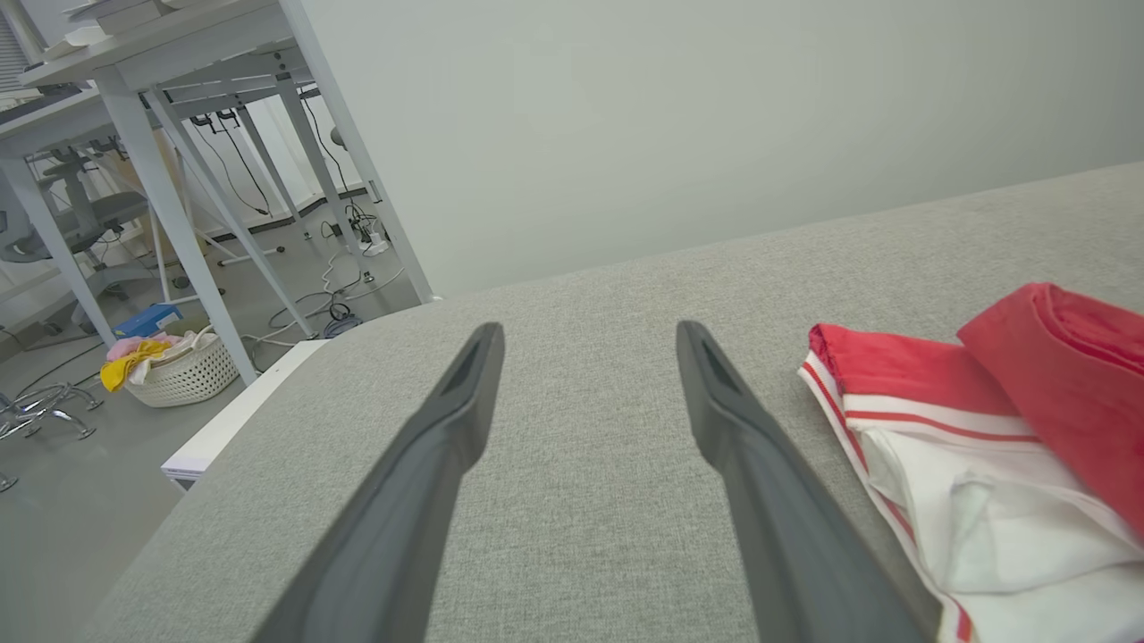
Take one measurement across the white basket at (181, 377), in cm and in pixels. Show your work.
Physical size ≈ 12.8 cm
Edge pixels: (171, 361), (198, 401)
Size in the image = √((198 − 171)² + (401 − 361)²) = 48 px
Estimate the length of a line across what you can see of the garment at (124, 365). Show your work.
Physical size ≈ 16.1 cm
Edge pixels: (103, 383), (154, 341)
Size in the image = √((154 − 103)² + (383 − 341)²) = 66 px
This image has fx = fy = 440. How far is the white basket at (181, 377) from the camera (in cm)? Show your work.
Depth = focal length × physical size ÷ size in the image = 440 × 12.8 ÷ 48 = 117.3 cm
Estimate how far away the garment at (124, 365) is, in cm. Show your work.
Depth = focal length × physical size ÷ size in the image = 440 × 16.1 ÷ 66 = 107.3 cm
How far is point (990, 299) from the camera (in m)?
0.266
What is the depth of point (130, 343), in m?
1.151
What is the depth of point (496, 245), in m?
0.716
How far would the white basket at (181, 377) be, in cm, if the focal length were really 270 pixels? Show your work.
Depth = focal length × physical size ÷ size in the image = 270 × 12.8 ÷ 48 = 72.0 cm
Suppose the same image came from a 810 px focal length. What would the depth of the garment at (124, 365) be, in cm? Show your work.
Depth = focal length × physical size ÷ size in the image = 810 × 16.1 ÷ 66 = 197.6 cm
